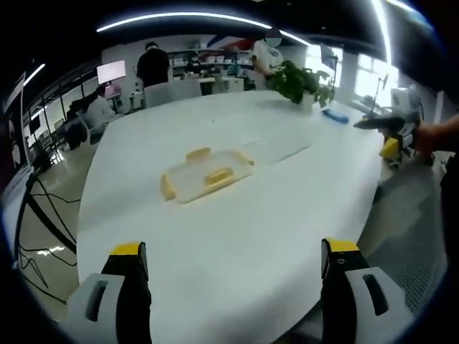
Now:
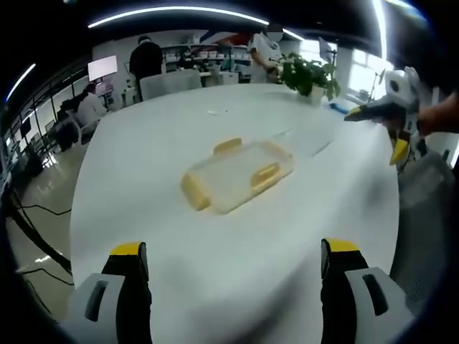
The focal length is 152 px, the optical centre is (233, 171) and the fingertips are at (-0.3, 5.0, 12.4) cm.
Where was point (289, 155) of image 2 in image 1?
[249, 162]
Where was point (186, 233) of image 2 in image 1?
[155, 215]
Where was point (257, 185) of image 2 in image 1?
[210, 185]
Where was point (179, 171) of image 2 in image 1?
[161, 172]
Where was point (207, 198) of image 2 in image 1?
[173, 193]
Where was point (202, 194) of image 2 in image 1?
[170, 189]
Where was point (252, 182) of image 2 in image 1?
[205, 182]
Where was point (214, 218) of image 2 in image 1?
[175, 207]
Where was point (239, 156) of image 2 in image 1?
[209, 162]
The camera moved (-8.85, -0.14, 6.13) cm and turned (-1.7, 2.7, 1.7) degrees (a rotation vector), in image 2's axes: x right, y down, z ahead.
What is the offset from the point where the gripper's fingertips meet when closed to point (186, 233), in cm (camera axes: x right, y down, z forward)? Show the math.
In image 1: (155, 215)
Lens distortion: too large to triangulate
Estimated depth ≈ 16.6 cm
Right of the camera ≈ -5.7 cm
Down from the camera ≈ 7.4 cm
Offset = (right, down, depth) - fingertips = (-5.7, 7.4, 16.6) - (-0.3, 5.0, 12.4) = (-5.4, 2.4, 4.2) cm
Between the fingers? no
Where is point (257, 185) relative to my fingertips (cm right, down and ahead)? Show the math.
In image 1: (210, 185)
Lens distortion: small
Corrected for the turn = (210, 185) rotated by (1.7, -2.7, -1.7) degrees = (203, 181)
Disparity in x = 203 - 257 = -54 px
Pixels from centre = 203 - 233 = -30 px
Depth = (focal length * move right - pixels from centre * move ahead) / disparity = (152 * (-8.85) - (-30) * 6.13) / (-54) = (-1345.2 - (-183.9)) / (-54) = -1161.3 / (-54) = 21.5 cm
Right of the camera = (x - centre x) * depth / focal length = (257 - 233) * 21.5 / 152 = 3.4 cm
Down from the camera = (y - centre y) * depth / focal length = (185 - 171) * 21.5 / 152 = 2.0 cm
Offset = (right, down, depth) - fingertips = (3.4, 2.0, 21.5) - (-0.3, 5.0, 12.4) = (3.7, -3.0, 9.1) cm
Between the fingers? no
